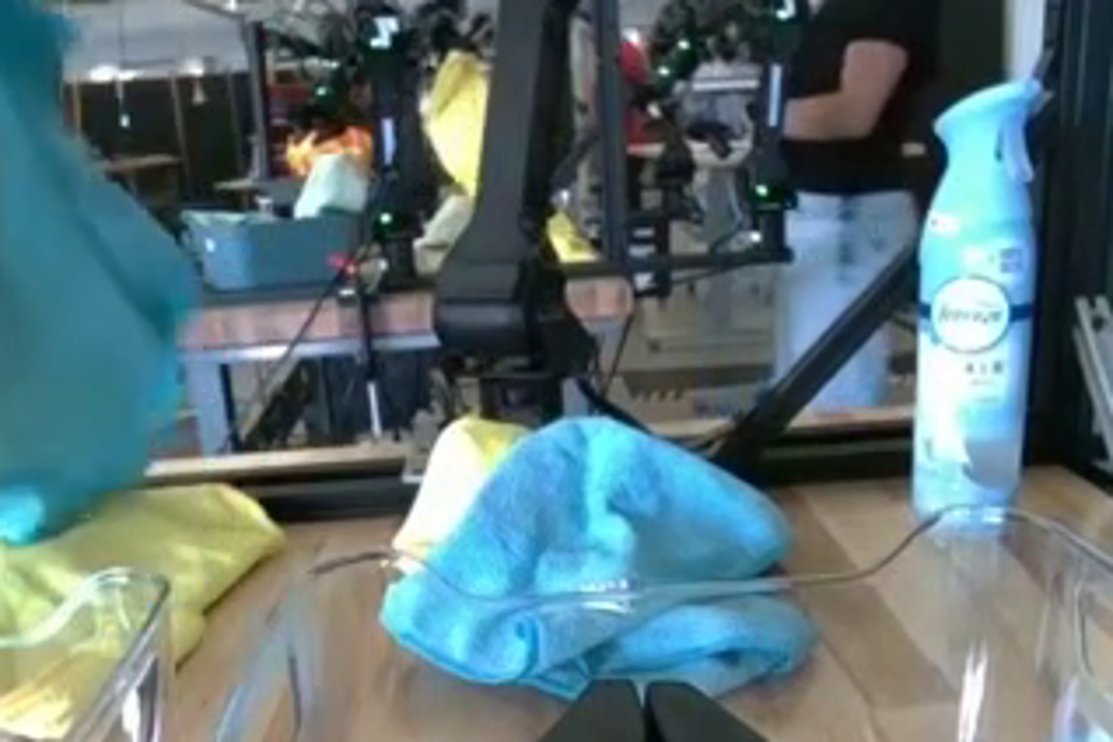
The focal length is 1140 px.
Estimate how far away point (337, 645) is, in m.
0.570
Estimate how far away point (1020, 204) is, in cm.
59.3
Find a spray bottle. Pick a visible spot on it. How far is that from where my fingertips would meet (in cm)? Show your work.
Where the fingertips would meet: pixel (653, 740), depth ~ 11.0 cm
Spray bottle: pixel (967, 292), depth ~ 60.6 cm
Ahead = object depth - fingertip depth = 60.6 - 11.0 = 49.6 cm
Right of the fingertips ~ 21.5 cm
Down from the fingertips ~ -15.3 cm
Straight-line distance = sqrt(ahead**2 + right**2 + down**2) = sqrt(49.6**2 + 21.5**2 + (-15.3)**2) = 56.2 cm
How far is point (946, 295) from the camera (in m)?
0.613
